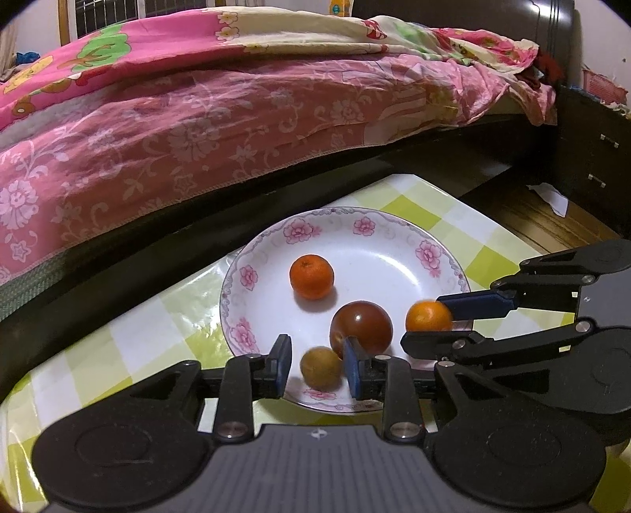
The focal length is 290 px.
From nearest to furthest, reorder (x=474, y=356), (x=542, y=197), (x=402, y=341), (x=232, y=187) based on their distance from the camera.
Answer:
1. (x=474, y=356)
2. (x=402, y=341)
3. (x=232, y=187)
4. (x=542, y=197)

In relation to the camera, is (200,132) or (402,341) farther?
(200,132)

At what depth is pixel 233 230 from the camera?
26.2 cm

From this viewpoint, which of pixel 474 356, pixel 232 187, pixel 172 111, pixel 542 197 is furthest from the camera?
pixel 542 197

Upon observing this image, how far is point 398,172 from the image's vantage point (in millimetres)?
367

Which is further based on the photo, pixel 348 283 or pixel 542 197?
pixel 542 197

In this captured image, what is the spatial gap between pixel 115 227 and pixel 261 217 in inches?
5.38

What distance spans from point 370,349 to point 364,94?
0.875 ft

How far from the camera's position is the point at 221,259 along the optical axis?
0.254m

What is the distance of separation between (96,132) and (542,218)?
1.177m

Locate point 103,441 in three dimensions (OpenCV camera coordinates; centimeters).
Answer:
(-4.7, 3.7, 4.4)

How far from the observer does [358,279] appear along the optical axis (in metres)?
0.244

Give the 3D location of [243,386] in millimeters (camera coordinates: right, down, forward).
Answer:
(-22, 34, 81)

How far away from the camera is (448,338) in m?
0.141

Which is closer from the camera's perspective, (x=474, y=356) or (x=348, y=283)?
(x=474, y=356)

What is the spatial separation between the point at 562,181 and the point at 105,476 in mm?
1500

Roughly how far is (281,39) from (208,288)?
0.276 metres

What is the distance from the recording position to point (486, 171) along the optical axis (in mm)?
577

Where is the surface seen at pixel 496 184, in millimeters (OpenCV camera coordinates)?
(687, -342, 943)

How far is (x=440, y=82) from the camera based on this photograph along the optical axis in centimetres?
33.9

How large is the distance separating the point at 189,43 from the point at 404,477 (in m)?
0.361

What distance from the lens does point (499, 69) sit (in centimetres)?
64.3

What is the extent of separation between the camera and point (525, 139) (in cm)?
69.9
